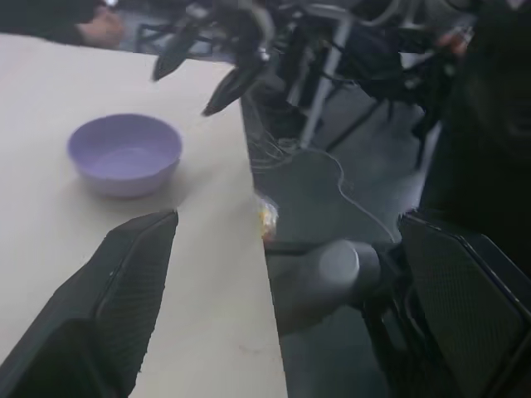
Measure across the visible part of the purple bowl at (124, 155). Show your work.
Real span ≈ 12.6 cm
Endpoints: (69, 155), (180, 155)
Span in pixels = 180 - 69 = 111 px
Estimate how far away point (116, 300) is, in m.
0.062
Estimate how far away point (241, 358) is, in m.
0.292
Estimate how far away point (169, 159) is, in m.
0.434
